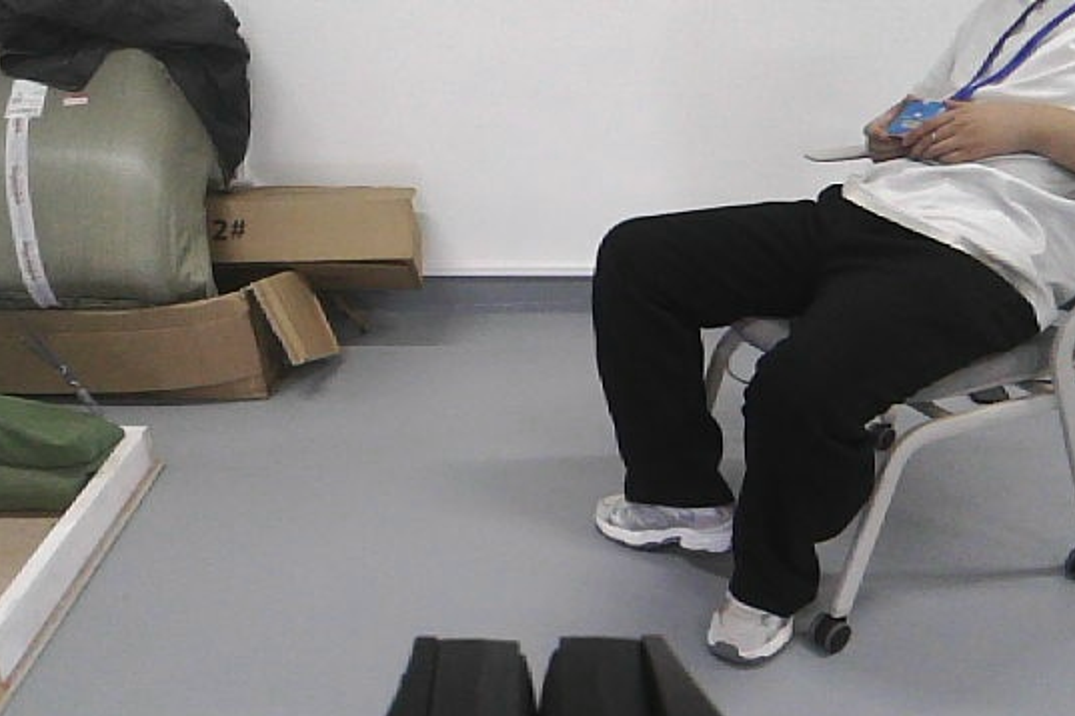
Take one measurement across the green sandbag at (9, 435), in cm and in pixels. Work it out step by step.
Physical size ≈ 12.8 cm
Edges: (9, 464), (11, 396)
Size in the image = √((11 - 9)² + (464 - 396)²) = 68 px
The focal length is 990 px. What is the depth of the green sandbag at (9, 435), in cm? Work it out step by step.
Depth = focal length × physical size / size in the image = 990 × 12.8 / 68 = 186.4 cm
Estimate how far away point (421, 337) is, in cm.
259.2
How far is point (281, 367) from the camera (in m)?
2.354
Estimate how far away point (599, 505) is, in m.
1.777
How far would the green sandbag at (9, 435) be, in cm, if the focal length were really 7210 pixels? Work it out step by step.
Depth = focal length × physical size / size in the image = 7210 × 12.8 / 68 = 1357.2 cm
